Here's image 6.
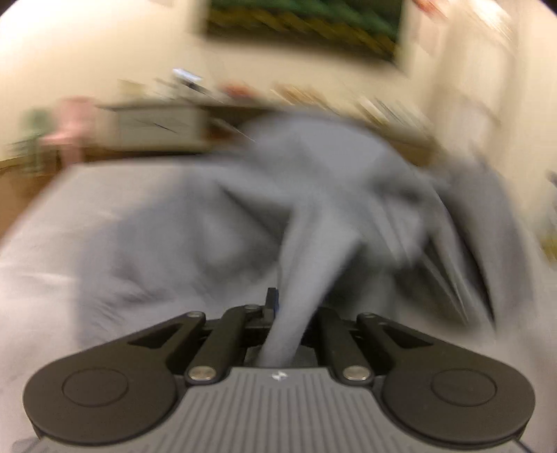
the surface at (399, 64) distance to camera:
4.5 feet
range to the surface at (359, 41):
4.1 feet
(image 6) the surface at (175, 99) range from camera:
4.1 feet
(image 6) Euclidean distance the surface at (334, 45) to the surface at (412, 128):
2.7 feet
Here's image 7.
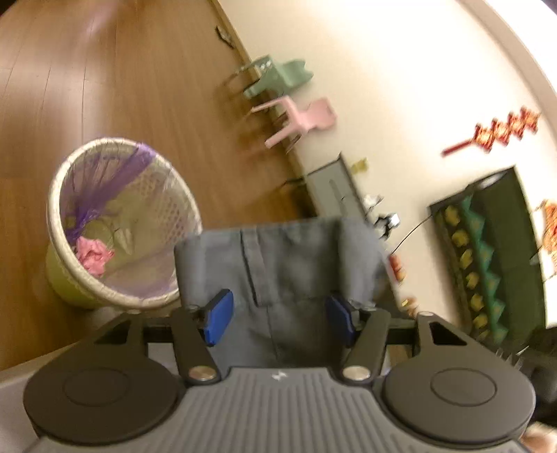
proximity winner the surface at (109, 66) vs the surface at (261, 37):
the surface at (109, 66)
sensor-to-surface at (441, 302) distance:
5.3 feet
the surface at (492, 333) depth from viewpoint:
4.4 feet
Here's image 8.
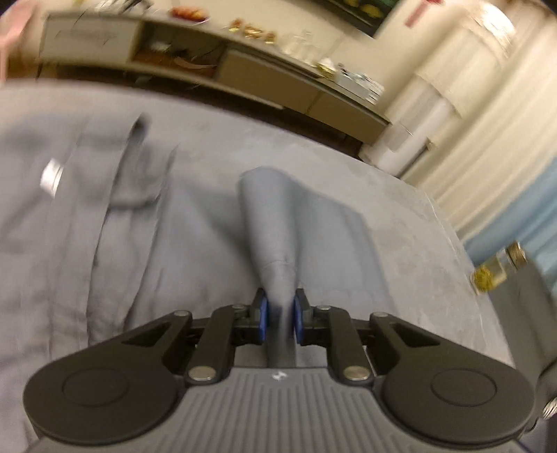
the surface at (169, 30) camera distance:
3.3 feet
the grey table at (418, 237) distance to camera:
1.5 feet
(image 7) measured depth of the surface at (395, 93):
5.3 feet
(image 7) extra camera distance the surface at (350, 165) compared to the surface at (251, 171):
1.3 feet
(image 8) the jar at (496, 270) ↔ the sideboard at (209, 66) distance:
4.9 feet
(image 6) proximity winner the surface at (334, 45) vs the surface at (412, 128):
the surface at (334, 45)
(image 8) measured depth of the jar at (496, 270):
1.5 feet
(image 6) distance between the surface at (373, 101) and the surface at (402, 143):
1.3 feet
